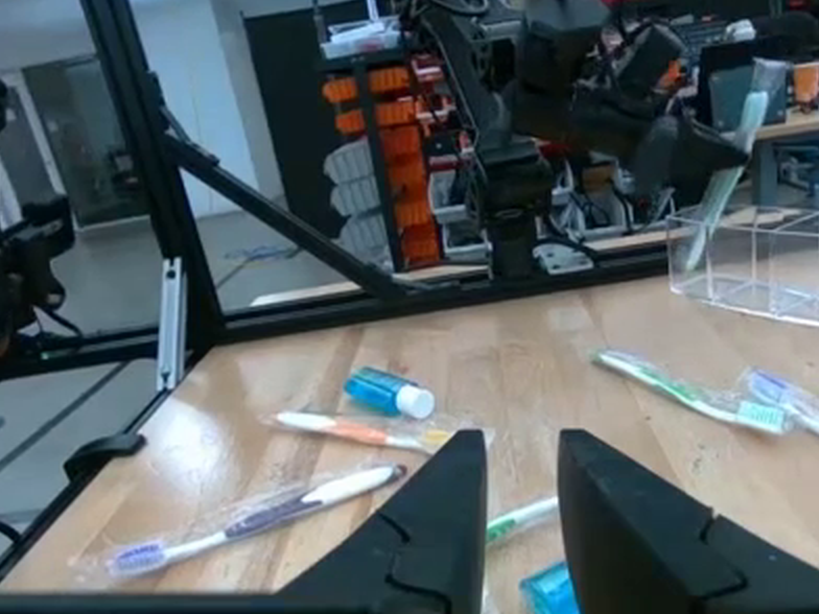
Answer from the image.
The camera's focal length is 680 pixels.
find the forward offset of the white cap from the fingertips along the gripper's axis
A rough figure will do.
0.37 m
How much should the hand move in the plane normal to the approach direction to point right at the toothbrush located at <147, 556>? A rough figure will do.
left by 0.19 m; down by 0.20 m
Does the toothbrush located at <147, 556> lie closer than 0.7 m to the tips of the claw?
yes
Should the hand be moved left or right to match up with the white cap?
left
